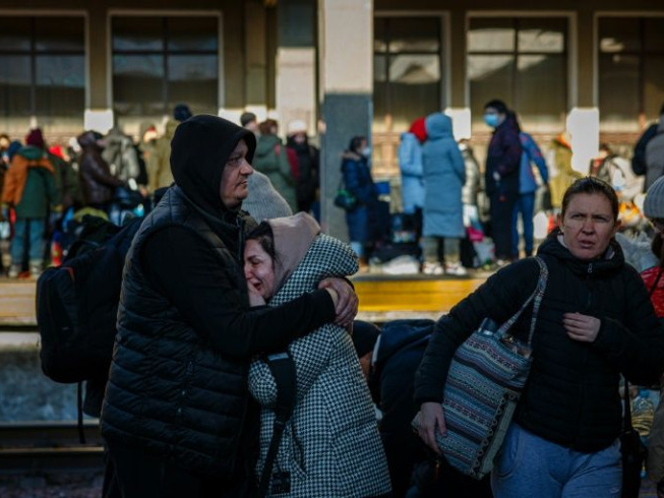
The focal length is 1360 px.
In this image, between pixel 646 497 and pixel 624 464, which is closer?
pixel 624 464

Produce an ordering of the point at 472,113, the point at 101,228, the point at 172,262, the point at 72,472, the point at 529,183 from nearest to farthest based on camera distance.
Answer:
the point at 172,262, the point at 101,228, the point at 72,472, the point at 529,183, the point at 472,113

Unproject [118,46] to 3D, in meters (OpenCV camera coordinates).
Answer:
(-4.16, -3.95, 26.56)

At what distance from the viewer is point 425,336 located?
558cm

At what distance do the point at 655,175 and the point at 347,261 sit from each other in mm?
12335

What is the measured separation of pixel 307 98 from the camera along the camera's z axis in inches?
949

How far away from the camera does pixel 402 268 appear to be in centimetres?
1663

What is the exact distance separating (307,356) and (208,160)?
0.69 meters

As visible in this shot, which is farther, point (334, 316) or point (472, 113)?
point (472, 113)

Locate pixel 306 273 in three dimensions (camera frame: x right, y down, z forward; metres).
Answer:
(-0.08, 0.08, 4.38)

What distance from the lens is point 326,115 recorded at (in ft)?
61.0

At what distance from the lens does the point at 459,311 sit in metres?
4.73

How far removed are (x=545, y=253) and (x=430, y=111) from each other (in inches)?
870

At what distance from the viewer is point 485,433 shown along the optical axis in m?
4.59

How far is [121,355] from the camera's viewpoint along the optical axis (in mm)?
4269

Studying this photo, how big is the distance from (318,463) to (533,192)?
12.5m

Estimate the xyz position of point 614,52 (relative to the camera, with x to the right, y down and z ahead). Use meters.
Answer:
(5.60, -3.90, 27.04)

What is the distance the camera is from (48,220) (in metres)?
17.4

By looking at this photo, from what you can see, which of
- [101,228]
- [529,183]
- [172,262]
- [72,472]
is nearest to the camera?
[172,262]

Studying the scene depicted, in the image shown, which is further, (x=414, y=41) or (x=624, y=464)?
(x=414, y=41)

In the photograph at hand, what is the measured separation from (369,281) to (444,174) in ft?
5.34

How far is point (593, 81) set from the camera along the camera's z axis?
26.8m

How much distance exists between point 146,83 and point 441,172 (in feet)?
39.0
